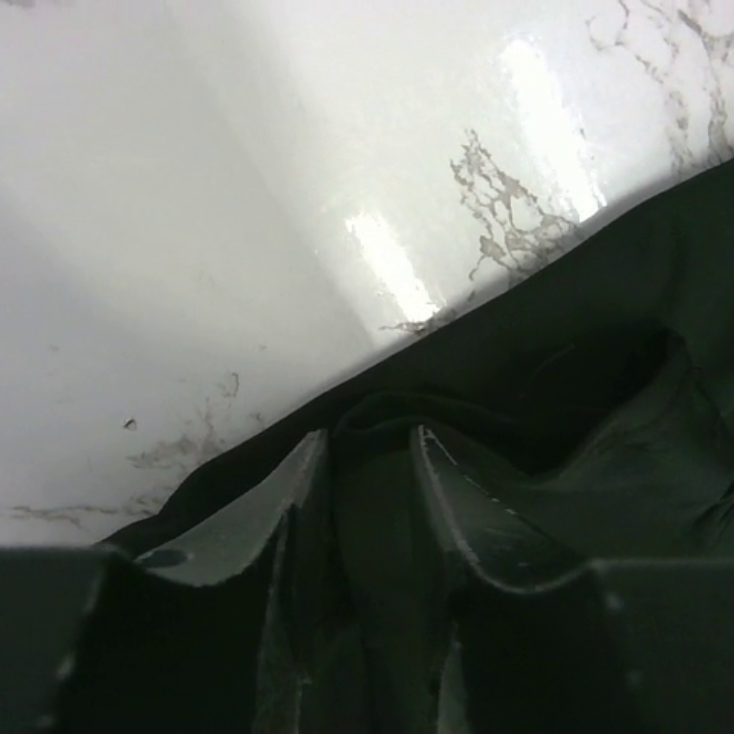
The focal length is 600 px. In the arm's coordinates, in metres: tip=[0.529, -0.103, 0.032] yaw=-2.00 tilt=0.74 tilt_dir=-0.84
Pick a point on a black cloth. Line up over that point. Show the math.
Black cloth: pixel (647, 398)
Spot straight below the gripper: (349, 428)
Offset right in the picture ≈ 0.086 m
Offset up in the picture ≈ 0.003 m
Picture right, in the arm's axes = (cos(yaw), sin(yaw)) = (cos(-2.00), sin(-2.00)) = (-0.416, -0.909)
Picture up, in the arm's axes = (-sin(yaw), cos(yaw)) = (0.909, -0.416)
Move = offset right * picture right + offset up * picture up = 0.086 * (-0.416, -0.909) + 0.003 * (0.909, -0.416) = (-0.033, -0.079) m
Goal = tip + move = (0.529, -0.103) + (-0.033, -0.079) = (0.496, -0.182) m
Length of the move = sqrt((-0.033)^2 + (-0.079)^2) = 0.086 m
Lined up already (within 0.02 m)? 0.086 >= 0.02, so no
